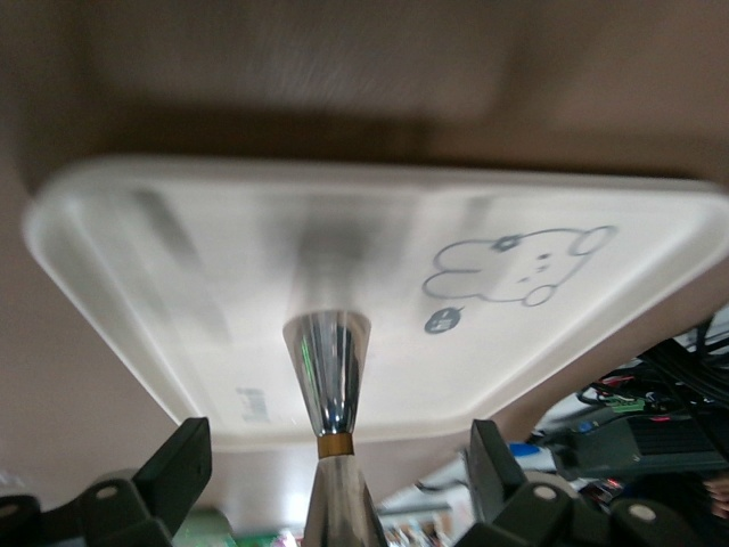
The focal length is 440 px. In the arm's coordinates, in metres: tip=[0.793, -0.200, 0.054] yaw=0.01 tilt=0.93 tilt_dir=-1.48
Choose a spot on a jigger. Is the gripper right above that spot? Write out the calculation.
Jigger: at (325, 341)
Spot straight below the gripper: (340, 445)
Gap right in the picture ≈ -0.003 m
Gap up in the picture ≈ -0.004 m
Picture right, in the arm's axes = (cos(yaw), sin(yaw)) = (cos(0.01), sin(0.01)) = (1.000, 0.010)
Picture up, in the arm's axes = (-sin(yaw), cos(yaw)) = (-0.010, 1.000)
Move = gap right * picture right + gap up * picture up = -0.003 * (1.000, 0.010) + (-0.004) * (-0.010, 1.000) = (-0.003, -0.004) m
New position = tip + move = (0.793, -0.200) + (-0.003, -0.004) = (0.790, -0.204) m
Distance to move = sqrt((-0.003)^2 + (-0.004)^2) = 0.005 m
Lined up (within 0.02 m)? 0.005 < 0.02, so yes
